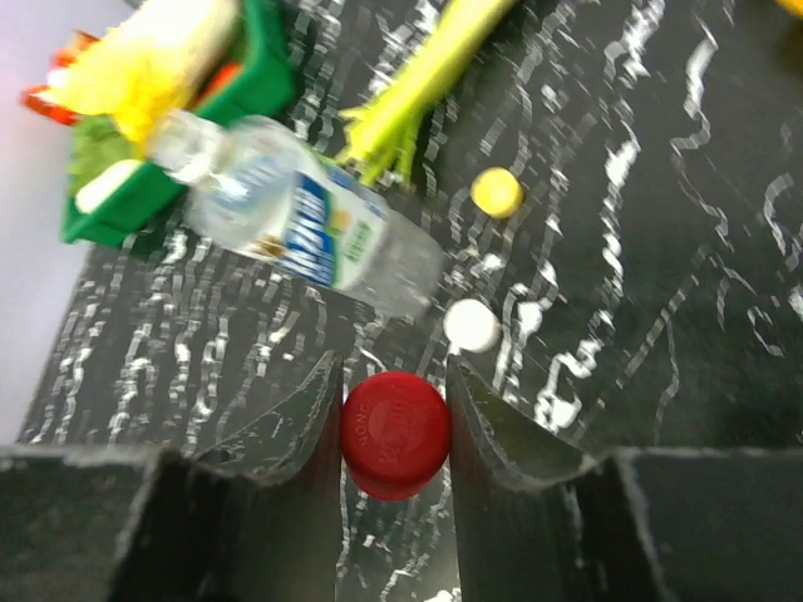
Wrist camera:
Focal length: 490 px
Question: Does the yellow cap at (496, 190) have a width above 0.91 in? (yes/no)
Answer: Yes.

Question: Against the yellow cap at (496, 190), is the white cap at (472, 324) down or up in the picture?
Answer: Down.

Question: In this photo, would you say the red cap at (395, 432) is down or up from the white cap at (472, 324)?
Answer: Down.

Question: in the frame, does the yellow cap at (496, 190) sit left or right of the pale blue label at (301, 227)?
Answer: Right.

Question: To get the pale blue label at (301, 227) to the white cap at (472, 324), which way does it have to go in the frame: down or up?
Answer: Down.

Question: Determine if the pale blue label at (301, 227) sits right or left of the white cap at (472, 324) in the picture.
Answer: Left.

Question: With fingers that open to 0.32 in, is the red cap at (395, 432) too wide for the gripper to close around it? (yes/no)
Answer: Yes.

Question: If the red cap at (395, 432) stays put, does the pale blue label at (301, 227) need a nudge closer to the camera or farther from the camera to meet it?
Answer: Closer.

